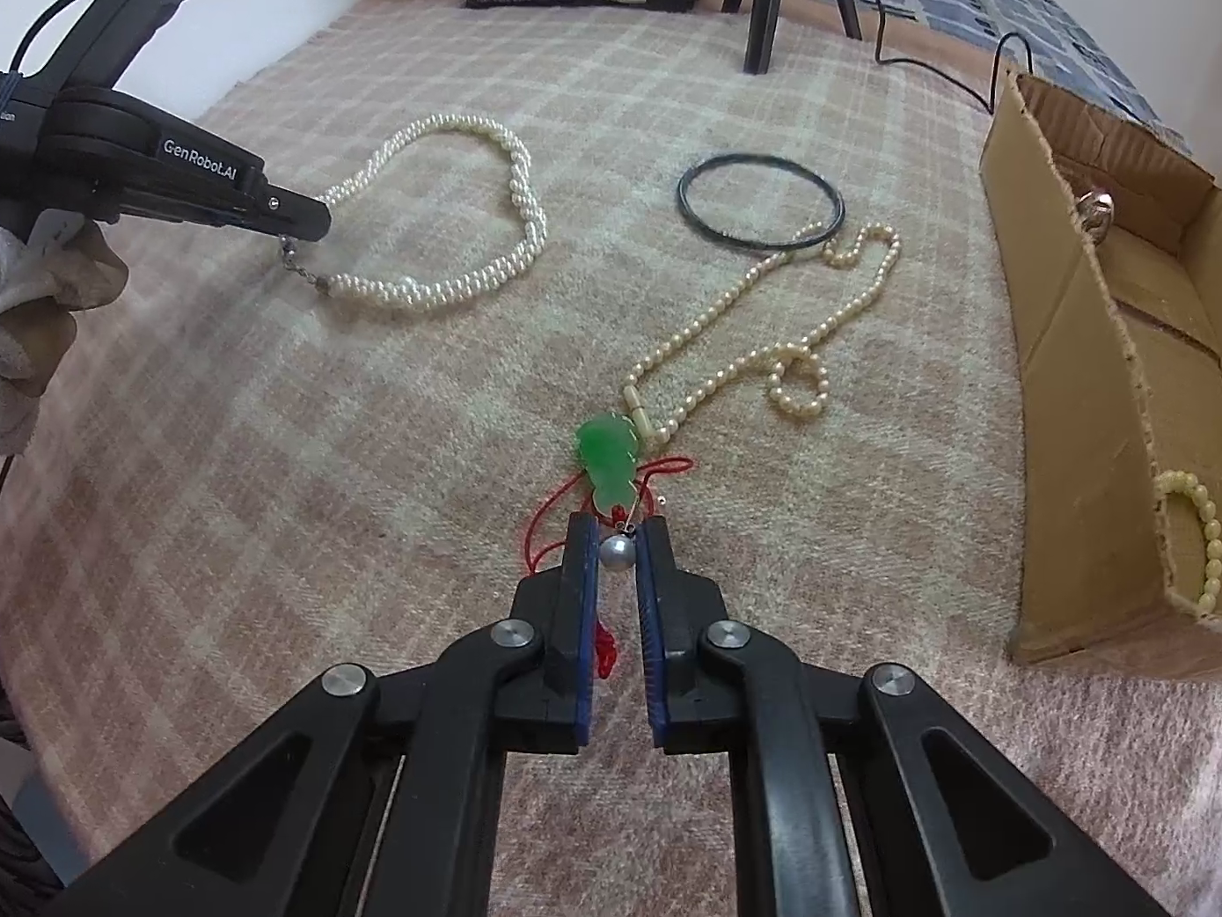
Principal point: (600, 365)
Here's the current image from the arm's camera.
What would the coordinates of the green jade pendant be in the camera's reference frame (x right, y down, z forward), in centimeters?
(0.1, 1.7, 15.0)
